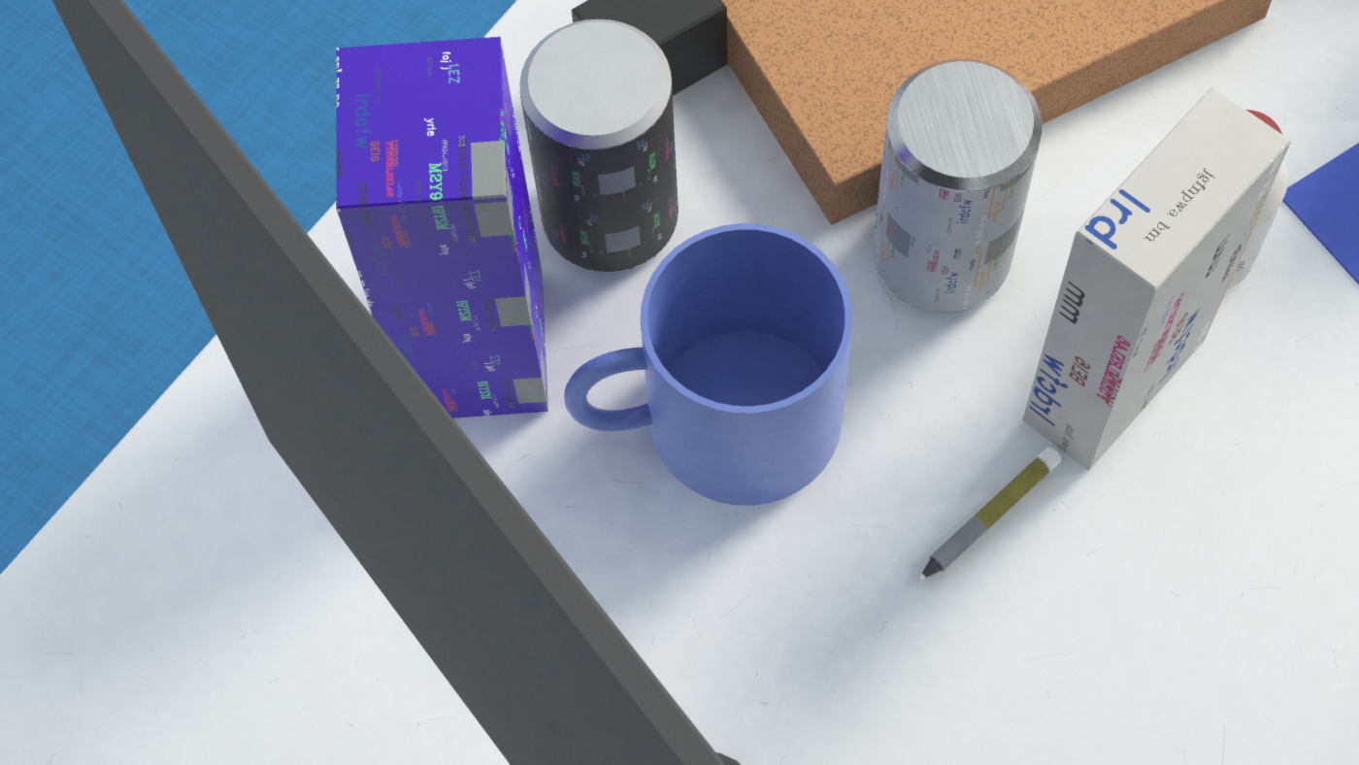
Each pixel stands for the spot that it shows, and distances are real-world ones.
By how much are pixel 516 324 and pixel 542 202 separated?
101 mm

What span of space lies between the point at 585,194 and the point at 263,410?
0.223 meters

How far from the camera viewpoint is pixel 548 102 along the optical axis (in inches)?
37.18

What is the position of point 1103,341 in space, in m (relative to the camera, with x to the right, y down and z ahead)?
(0.173, -0.017, 0.895)

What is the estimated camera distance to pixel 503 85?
86.2 cm

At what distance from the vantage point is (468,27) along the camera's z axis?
2024 millimetres

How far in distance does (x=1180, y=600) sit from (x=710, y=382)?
23.3cm

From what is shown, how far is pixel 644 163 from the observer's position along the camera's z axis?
964mm

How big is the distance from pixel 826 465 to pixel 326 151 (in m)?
1.071

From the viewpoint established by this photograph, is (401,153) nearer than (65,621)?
Yes

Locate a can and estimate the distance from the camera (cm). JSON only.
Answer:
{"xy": [954, 183], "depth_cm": 92.5}

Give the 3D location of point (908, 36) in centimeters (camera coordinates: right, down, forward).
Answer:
(11.0, -16.6, 105.2)

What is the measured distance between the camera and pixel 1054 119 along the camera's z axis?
1076 millimetres

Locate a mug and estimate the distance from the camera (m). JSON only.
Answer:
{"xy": [736, 349], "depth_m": 1.023}

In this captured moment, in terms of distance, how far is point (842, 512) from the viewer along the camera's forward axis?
39.06 inches

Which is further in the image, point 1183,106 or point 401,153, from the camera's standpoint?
point 1183,106

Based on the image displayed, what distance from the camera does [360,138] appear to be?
847 millimetres

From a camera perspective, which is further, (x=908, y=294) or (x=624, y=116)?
(x=908, y=294)

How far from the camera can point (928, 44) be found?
1.050 meters
